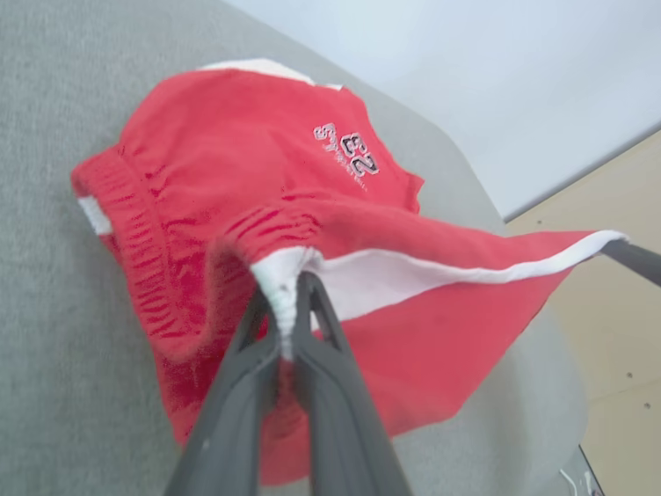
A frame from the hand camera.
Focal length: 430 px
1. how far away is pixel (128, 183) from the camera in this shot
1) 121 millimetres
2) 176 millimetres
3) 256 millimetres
2
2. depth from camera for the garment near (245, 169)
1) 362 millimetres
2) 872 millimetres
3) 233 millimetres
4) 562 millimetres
3
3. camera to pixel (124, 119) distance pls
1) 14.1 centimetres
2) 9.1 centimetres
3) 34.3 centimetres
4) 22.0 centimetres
4
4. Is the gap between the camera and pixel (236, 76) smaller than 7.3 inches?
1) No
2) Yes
1
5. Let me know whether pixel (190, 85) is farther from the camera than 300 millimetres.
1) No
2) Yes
1
